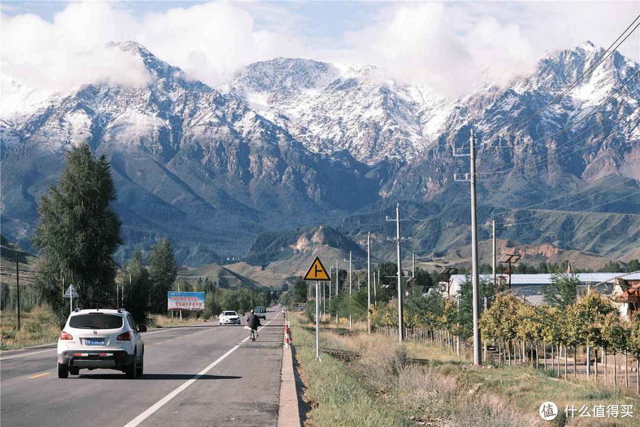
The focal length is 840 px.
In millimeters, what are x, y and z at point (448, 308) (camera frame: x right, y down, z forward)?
(8347, 6159, 54531)

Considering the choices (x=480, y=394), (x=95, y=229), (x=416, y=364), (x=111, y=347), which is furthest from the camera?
(x=95, y=229)

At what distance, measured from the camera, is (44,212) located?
62.4 m

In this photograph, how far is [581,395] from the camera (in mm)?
25703

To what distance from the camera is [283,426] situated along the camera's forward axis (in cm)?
1513

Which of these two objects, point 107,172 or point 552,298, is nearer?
point 552,298

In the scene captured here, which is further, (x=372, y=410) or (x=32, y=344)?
(x=32, y=344)

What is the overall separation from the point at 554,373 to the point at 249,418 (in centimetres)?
2333

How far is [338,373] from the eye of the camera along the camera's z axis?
24281 millimetres

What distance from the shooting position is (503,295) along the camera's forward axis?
53156 millimetres

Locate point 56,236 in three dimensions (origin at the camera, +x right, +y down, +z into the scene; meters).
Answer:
(-19.18, 1.70, 61.31)

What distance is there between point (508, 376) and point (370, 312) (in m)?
44.9

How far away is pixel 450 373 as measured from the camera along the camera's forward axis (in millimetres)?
34969

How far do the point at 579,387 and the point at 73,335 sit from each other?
16716 mm

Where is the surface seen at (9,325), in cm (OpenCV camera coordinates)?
(-2595, 933, 7031)

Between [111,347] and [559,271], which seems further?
[559,271]

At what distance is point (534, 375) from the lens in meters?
33.8

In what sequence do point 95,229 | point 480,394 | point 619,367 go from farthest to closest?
point 95,229
point 619,367
point 480,394

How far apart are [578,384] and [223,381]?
45.7ft

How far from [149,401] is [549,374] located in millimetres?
22158

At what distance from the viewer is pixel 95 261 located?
62.1 m

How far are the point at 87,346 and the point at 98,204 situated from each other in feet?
141

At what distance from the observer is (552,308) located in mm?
41469
